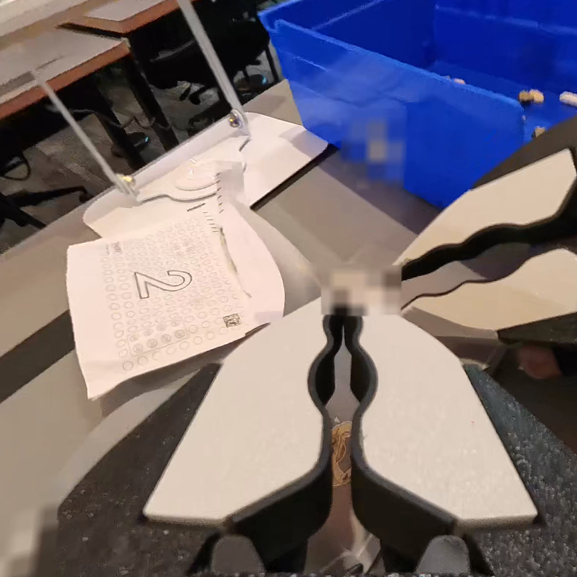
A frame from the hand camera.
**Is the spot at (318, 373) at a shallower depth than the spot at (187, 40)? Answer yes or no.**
Yes.

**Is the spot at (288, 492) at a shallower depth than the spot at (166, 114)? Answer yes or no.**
Yes.

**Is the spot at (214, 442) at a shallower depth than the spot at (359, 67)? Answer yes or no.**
Yes.

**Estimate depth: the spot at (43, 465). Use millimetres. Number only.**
257

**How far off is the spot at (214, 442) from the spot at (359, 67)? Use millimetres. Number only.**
287

